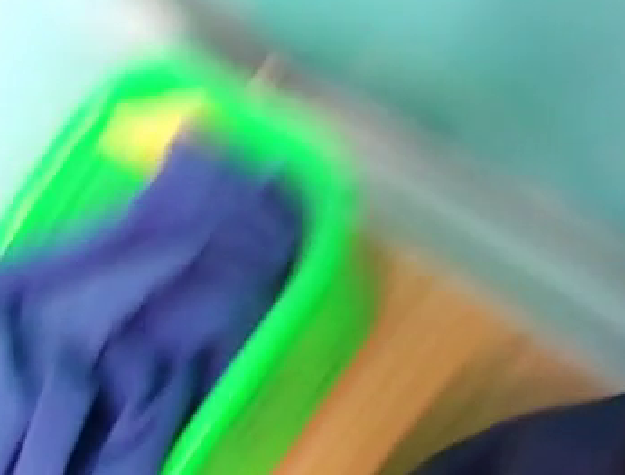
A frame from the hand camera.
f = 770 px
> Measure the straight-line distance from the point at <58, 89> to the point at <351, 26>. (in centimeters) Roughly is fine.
25 cm.
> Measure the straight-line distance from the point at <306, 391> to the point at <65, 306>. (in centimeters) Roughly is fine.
13 cm.
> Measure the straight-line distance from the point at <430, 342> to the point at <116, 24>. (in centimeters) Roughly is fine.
35 cm.
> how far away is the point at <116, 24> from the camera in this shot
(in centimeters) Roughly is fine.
55 cm.
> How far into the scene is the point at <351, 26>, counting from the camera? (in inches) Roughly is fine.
16 in.
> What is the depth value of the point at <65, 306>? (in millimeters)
365 mm.
